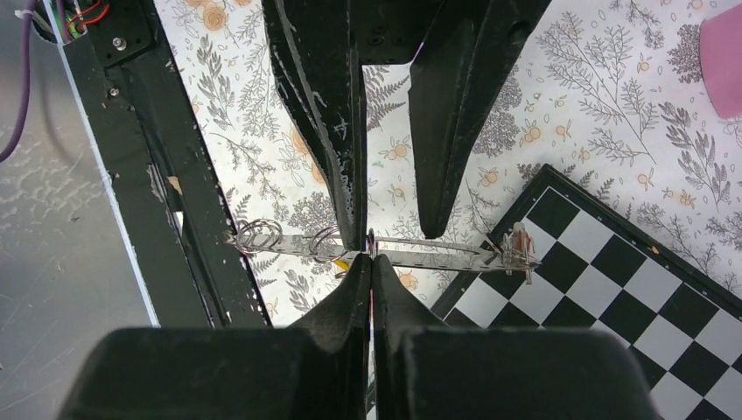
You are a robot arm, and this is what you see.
Please say if the chessboard seen at [614, 284] is on the left or right of the tool.

right

What's the depth to the chessboard seen at [614, 284]? (in centimeters) Leave out the unit.

33.9

